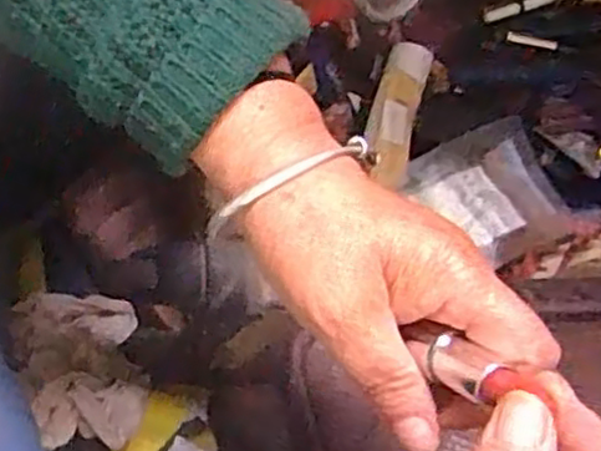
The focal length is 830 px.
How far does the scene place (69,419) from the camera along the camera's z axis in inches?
22.91

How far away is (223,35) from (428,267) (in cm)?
10.3

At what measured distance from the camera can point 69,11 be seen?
0.942ft

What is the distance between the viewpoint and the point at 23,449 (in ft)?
1.723

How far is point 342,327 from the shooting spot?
10.47 inches

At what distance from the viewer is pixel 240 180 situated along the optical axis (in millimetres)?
284

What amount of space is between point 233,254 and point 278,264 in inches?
8.49

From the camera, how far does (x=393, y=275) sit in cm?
26.7

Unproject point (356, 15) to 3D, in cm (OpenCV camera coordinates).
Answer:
(5.0, -19.6, 79.0)

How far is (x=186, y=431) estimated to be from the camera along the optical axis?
2.023ft

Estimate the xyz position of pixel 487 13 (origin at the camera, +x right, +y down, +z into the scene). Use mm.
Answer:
(166, -194, 790)

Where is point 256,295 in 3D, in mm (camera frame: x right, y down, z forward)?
(-26, 41, 489)

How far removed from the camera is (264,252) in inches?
10.87

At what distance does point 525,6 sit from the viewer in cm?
79.0

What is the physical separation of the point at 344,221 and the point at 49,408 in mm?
390

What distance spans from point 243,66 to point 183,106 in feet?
0.080

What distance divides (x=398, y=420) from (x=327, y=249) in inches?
2.36

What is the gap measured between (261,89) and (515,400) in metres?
0.129
